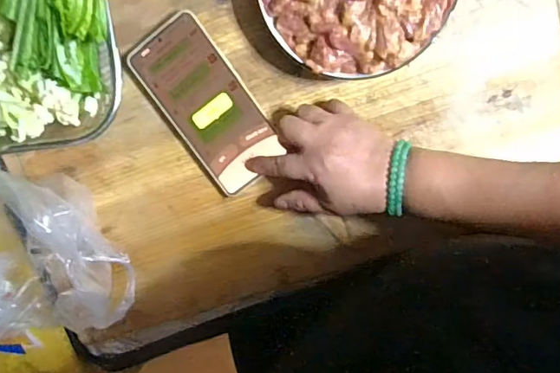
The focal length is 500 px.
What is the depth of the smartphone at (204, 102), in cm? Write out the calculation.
Edges: (147, 34), (256, 178)
True size across the view ~ 17.3 cm
Size in pixels = sqrt((256 - 147)**2 + (178 - 34)**2) = 181 px
Distance = focal length * true size / size in pixels = 500 * 17.3 / 181 = 47.8 cm
